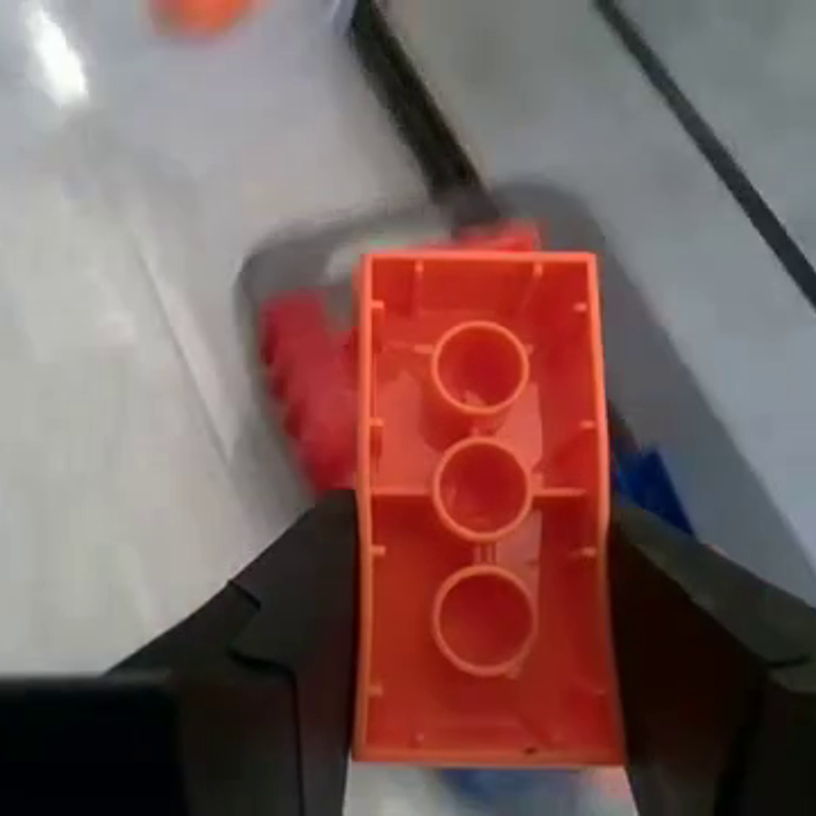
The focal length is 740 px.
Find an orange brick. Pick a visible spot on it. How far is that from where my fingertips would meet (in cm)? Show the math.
Where the fingertips would meet: at (456, 529), depth ≈ 10.9 cm
Orange brick: at (479, 545), depth ≈ 9.3 cm
Forward = object depth - fingertip depth = 9.3 - 10.9 = -1.6 cm
Right of the fingertips ≈ 0.1 cm
Down from the fingertips ≈ -0.1 cm
Distance = √(forward² + right² + down²) = √((-1.6)² + 0.1² + (-0.1)²) = 1.6 cm
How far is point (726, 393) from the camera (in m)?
1.316
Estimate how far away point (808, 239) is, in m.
1.515
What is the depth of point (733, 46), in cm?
172.7
